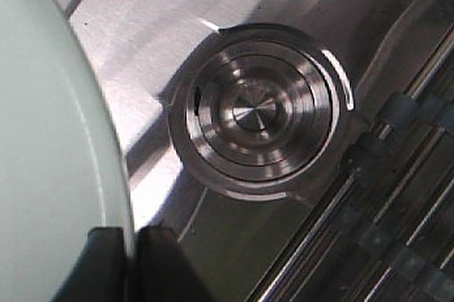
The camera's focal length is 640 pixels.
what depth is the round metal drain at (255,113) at That's 48.7 cm.
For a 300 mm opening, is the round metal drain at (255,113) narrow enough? Yes
